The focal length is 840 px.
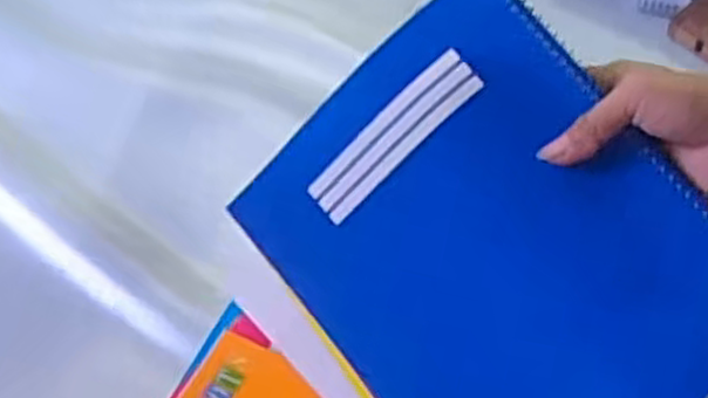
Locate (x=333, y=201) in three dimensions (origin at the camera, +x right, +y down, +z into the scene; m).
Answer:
(-0.008, 0.002, 0.467)

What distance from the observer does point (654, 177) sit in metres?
0.410

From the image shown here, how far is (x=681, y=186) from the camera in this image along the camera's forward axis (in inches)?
16.03

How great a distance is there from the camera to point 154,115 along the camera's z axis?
2.250 feet

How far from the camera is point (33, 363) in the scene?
1.832 feet

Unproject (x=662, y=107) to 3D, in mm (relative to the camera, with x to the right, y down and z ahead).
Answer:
(151, -46, 395)

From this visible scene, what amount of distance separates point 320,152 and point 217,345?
0.135m

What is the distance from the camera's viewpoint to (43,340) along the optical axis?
563 millimetres

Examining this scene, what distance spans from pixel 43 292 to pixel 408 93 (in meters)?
0.273

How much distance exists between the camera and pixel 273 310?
20.49 inches

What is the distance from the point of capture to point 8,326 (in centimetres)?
57.0

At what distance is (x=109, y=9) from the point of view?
749 millimetres

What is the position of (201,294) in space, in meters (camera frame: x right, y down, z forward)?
(-0.092, 0.061, 0.563)

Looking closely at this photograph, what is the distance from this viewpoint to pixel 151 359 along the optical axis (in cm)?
53.7
